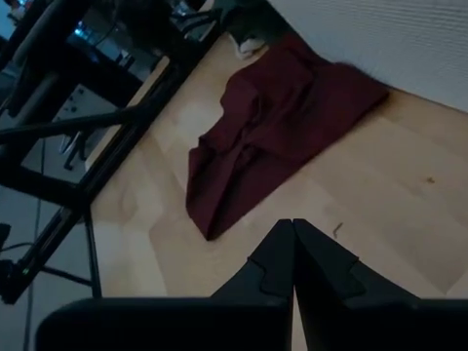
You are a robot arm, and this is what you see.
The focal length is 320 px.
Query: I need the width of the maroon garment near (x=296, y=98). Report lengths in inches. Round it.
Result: approximately 9 in
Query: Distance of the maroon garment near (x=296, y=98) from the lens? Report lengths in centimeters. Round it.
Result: approximately 35 cm
